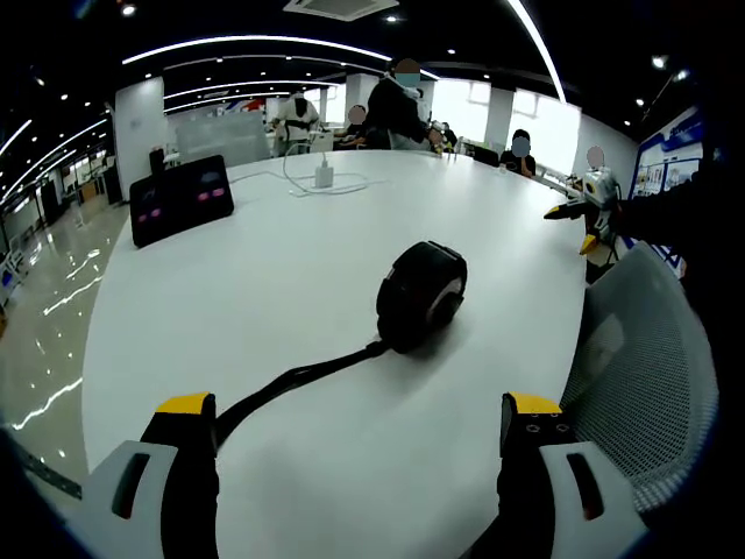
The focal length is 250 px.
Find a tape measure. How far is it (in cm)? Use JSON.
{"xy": [421, 295], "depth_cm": 17.6}
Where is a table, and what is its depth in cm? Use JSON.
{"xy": [402, 186], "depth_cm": 66.5}
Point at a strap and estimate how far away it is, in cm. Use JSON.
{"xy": [292, 377], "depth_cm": 17.9}
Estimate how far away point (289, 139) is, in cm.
246.4
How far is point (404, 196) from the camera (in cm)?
59.2
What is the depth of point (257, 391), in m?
0.167
